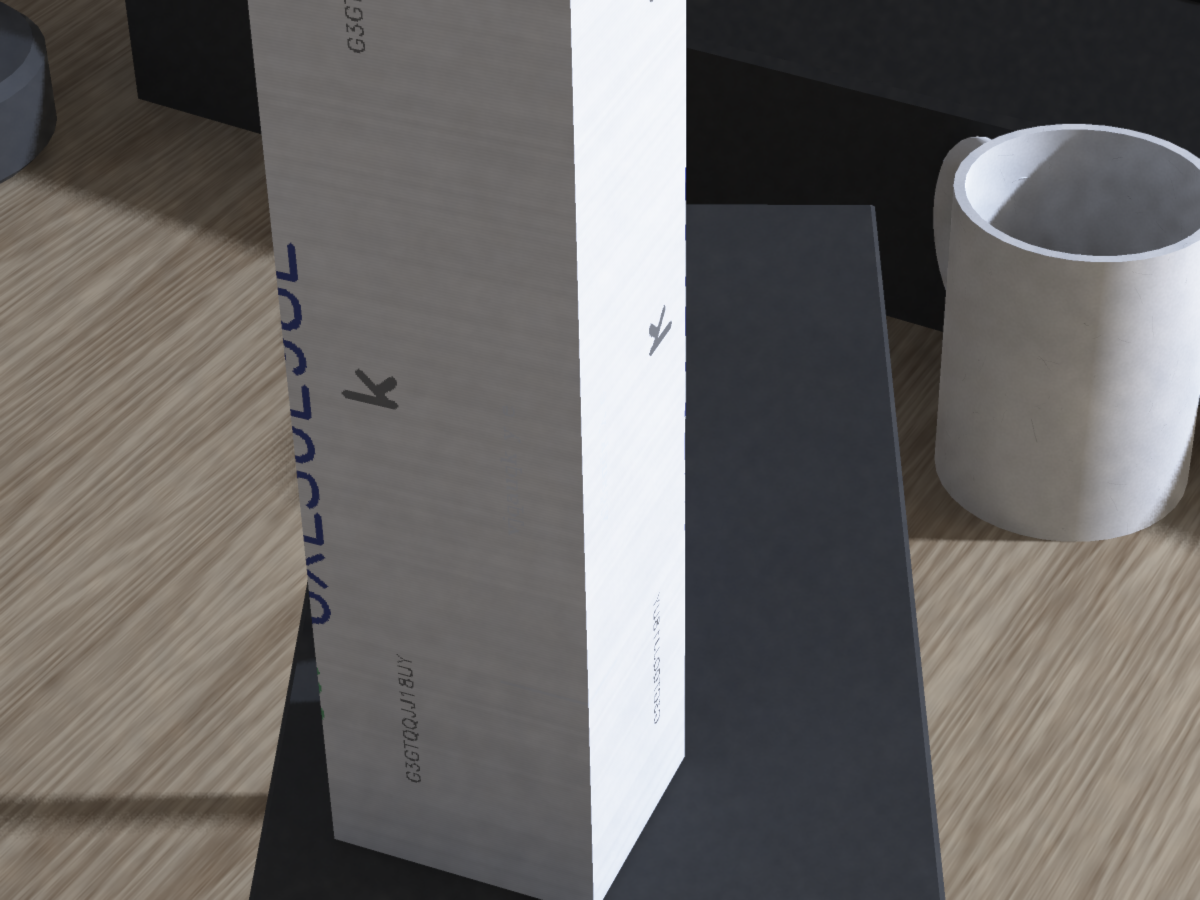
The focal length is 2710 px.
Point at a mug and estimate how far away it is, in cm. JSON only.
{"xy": [1067, 332], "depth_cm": 70.4}
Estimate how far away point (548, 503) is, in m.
0.374
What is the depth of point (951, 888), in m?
0.638
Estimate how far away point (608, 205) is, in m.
0.355
